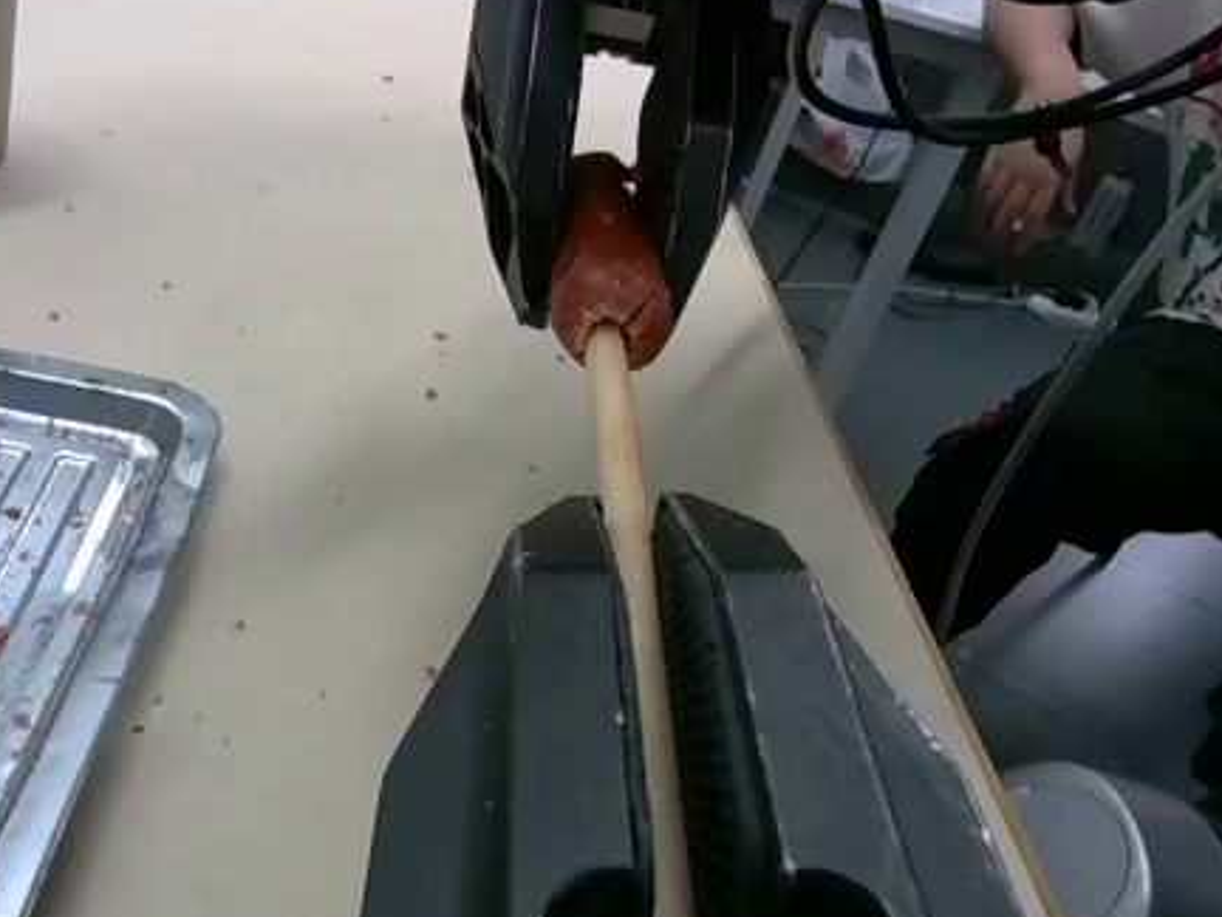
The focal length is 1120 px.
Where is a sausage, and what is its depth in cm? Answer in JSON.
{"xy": [603, 275], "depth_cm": 14.4}
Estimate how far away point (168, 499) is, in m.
0.22
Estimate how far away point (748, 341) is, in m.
0.35
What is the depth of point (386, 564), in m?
0.23
